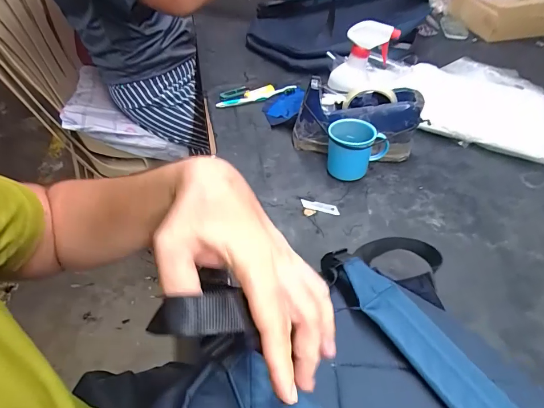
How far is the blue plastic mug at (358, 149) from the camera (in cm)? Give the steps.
Edge pixels: (354, 118), (354, 181)
Real span across the line of sight ≈ 10.5 cm
Span in the image = 181 - 118 = 63 px
Focal length ≈ 350 px
Depth = focal length * real span / span in the image = 350 * 10.5 / 63 = 58.3 cm
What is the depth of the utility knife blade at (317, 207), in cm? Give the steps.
Edge pixels: (301, 203), (339, 211)
Real span across the line of sight ≈ 6.1 cm
Span in the image = sqrt((339 - 301)^2 + (211 - 203)^2) = 39 px
Depth = focal length * real span / span in the image = 350 * 6.1 / 39 = 54.7 cm
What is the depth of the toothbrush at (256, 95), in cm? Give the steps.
Edge pixels: (217, 107), (296, 85)
Real span across the line of sight ≈ 17.3 cm
Span in the image = sqrt((296 - 217)^2 + (107 - 85)^2) = 82 px
Depth = focal length * real span / span in the image = 350 * 17.3 / 82 = 73.8 cm
